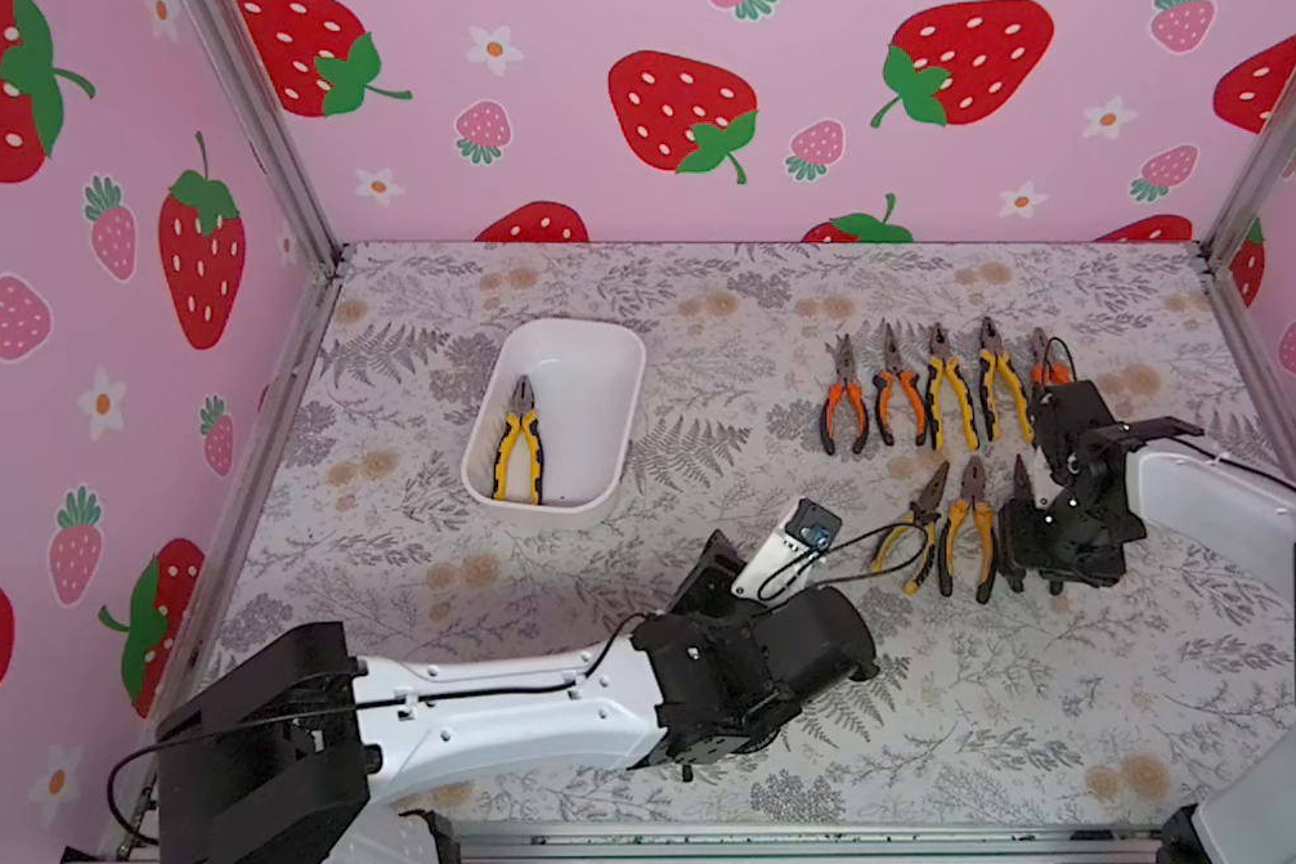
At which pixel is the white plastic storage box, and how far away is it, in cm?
(586, 376), 109.1 cm
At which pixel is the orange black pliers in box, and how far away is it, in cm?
(882, 384), 108.8 cm
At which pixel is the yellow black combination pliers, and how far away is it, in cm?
(523, 419), 104.5 cm
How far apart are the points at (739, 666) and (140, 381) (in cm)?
63.0
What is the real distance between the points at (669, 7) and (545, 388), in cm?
44.2
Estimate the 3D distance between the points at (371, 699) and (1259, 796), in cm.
53.7
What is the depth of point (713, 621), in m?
0.700
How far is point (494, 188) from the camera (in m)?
1.188
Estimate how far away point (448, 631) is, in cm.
91.1
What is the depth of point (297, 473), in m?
1.023
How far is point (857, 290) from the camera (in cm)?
118.9
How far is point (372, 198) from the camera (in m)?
1.206
